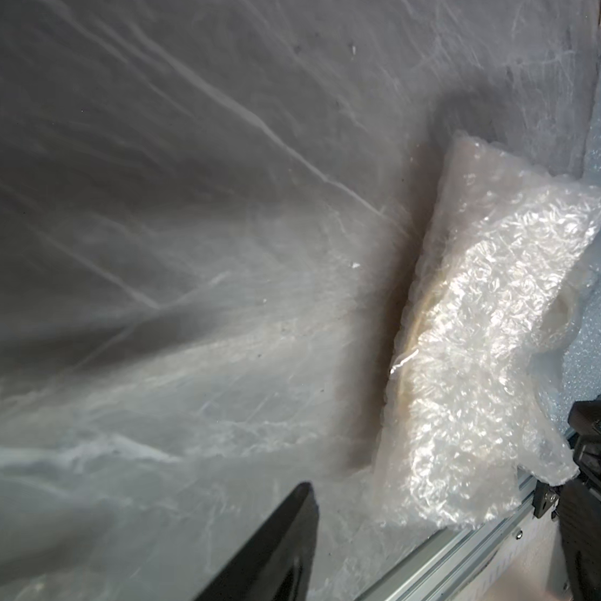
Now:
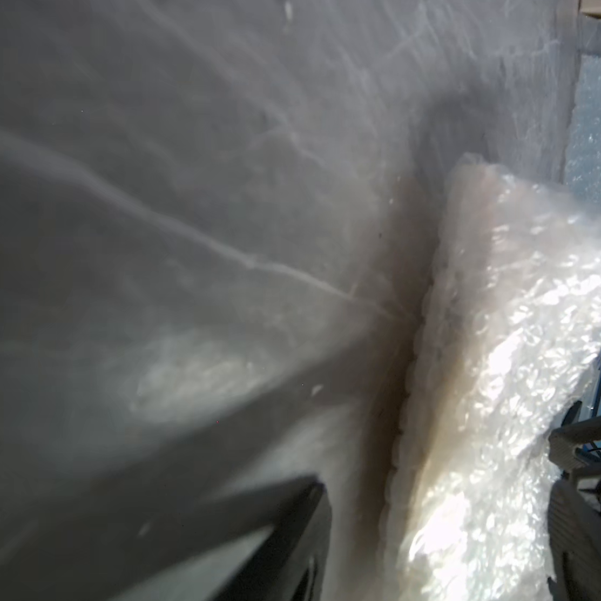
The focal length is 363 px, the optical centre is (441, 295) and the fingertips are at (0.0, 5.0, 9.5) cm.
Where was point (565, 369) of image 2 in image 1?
[531, 293]
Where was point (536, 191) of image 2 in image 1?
[500, 155]
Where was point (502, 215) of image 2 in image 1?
[472, 168]
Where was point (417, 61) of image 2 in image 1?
[433, 72]
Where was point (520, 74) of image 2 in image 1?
[528, 78]
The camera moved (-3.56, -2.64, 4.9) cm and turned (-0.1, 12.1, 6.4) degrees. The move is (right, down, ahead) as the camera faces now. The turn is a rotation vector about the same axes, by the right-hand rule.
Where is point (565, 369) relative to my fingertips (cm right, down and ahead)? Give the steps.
Match in image 1: (531, 293)
Lens distortion: small
Without the rotation = (531, 293) rotated by (0.1, -12.1, -6.4) degrees = (452, 287)
Parallax in x = 452 - 565 = -113 px
Pixels from centre = 452 - 441 = 11 px
Depth = (focal length · move right - pixels from centre · move ahead) / parallax = (363 · (-3.56) - 11 · 4.9) / (-113) = (-1292.28 - 53.9) / (-113) = -1346.18 / (-113) = 11.9 cm
Right of the camera ≈ 4.1 cm
Down from the camera ≈ 2.2 cm
From the fingertips = (right, down, depth) - fingertips = (4.1, 2.2, 11.9) - (0.0, 5.0, 9.5) = (4.1, -2.8, 2.4) cm
Is that point where the fingertips would close? no
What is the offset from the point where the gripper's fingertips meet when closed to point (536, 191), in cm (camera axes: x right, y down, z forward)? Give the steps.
Match in image 1: (500, 155)
Lens distortion: small
Without the rotation = (500, 155) rotated by (0.1, -12.1, -6.4) degrees = (407, 154)
Parallax in x = 407 - 536 = -129 px
Pixels from centre = 407 - 441 = -34 px
Depth = (focal length · move right - pixels from centre · move ahead) / parallax = (363 · (-3.56) - (-34) · 4.9) / (-129) = (-1292.28 - (-166.6)) / (-129) = -1125.68 / (-129) = 8.7 cm
Right of the camera ≈ 2.3 cm
Down from the camera ≈ -2.3 cm
From the fingertips = (right, down, depth) - fingertips = (2.3, -2.3, 8.7) - (0.0, 5.0, 9.5) = (2.3, -7.3, -0.8) cm
Is that point where the fingertips would close? no
